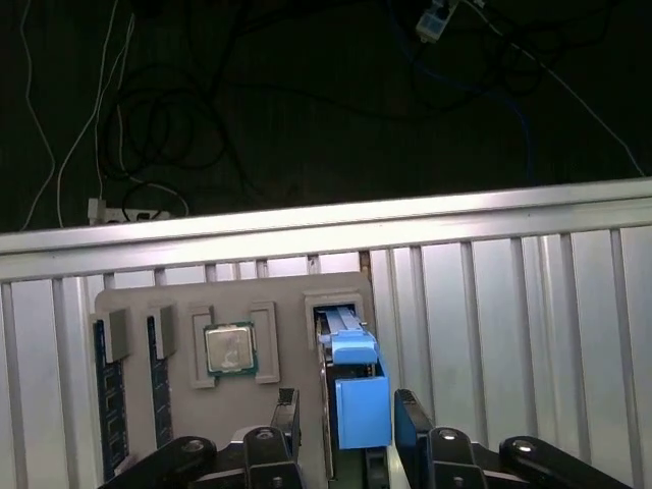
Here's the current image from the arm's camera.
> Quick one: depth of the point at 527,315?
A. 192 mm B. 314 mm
B
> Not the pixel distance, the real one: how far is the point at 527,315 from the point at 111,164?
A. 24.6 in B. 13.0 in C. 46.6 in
C
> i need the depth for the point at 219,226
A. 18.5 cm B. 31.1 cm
B
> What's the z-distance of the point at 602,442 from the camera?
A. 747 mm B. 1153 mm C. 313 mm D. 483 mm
C
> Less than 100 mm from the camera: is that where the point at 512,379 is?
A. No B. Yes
A
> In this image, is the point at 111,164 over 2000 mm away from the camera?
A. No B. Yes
A
